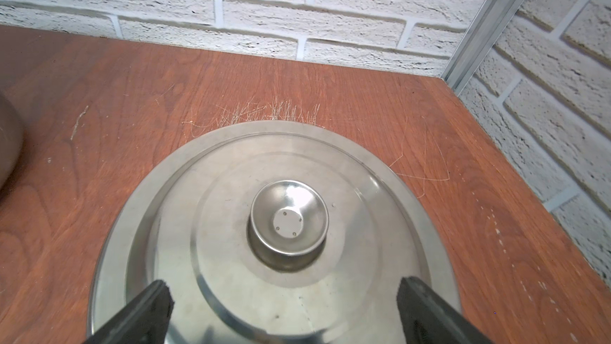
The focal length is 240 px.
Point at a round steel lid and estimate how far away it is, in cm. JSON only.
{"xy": [285, 301], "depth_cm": 13.9}
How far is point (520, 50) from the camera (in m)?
0.324
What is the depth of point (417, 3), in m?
0.368
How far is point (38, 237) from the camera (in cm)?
16.4
